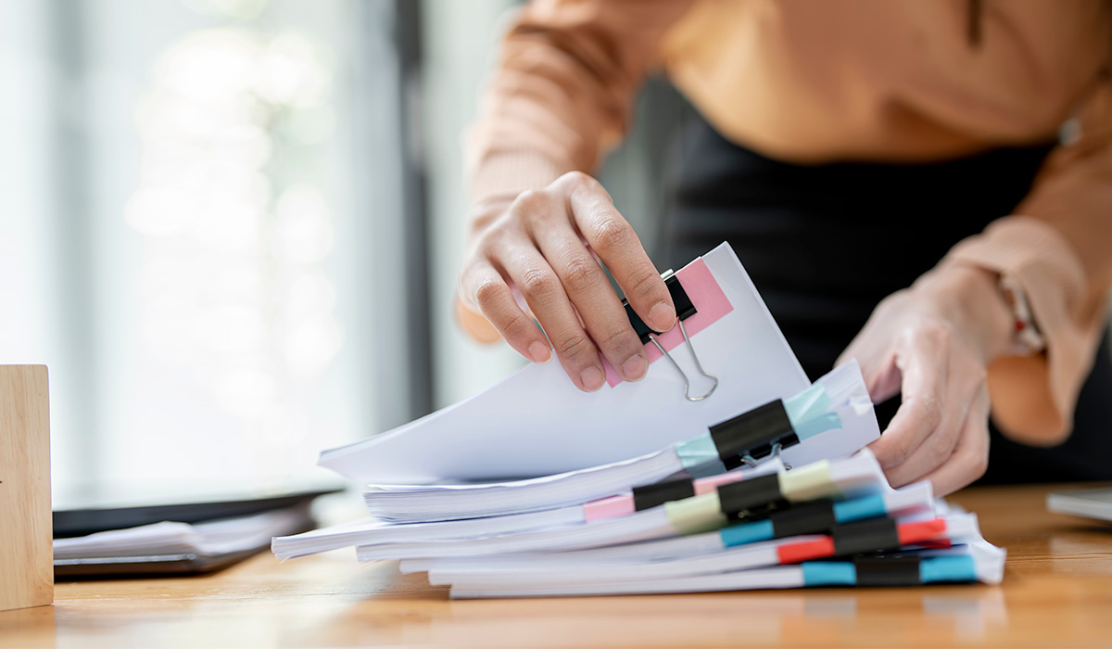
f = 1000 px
**Question:** Would a ruler show the black binder clip near [680, 317] as wider than 3.7 cm? Write 1 for yes and 0 for no.
**Answer:** 0

